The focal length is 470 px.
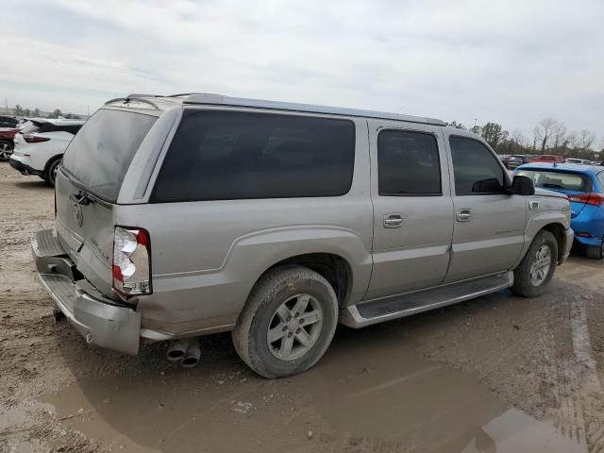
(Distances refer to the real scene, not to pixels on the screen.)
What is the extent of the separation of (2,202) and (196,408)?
801cm

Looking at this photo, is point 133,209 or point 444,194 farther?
point 444,194

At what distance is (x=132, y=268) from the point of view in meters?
2.66

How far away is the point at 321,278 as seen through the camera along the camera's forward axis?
343 cm

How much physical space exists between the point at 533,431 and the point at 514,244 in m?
2.38

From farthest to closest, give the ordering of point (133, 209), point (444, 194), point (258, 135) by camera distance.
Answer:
point (444, 194)
point (258, 135)
point (133, 209)

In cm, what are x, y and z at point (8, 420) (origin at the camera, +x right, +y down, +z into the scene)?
(-171, 113, 276)

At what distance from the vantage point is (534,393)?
138 inches

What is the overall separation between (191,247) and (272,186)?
2.36 feet

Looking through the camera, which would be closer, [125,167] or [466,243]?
[125,167]

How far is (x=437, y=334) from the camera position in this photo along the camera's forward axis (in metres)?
4.43

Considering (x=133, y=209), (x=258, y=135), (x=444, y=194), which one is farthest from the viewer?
(x=444, y=194)

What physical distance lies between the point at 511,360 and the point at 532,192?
177 cm

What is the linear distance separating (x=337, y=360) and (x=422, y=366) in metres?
0.69

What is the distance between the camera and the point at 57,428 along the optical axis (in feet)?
8.94

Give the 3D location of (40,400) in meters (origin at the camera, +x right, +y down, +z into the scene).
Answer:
(-1.64, 1.09, 2.96)

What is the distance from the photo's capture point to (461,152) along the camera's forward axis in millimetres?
4531

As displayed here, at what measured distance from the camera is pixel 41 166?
10938 mm

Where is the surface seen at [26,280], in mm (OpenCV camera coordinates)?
(-2811, 555, 4836)

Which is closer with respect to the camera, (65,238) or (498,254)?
(65,238)

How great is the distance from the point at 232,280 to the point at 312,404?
1011 millimetres

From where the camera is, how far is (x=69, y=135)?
11.3 metres

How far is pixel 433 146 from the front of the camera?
14.0 ft
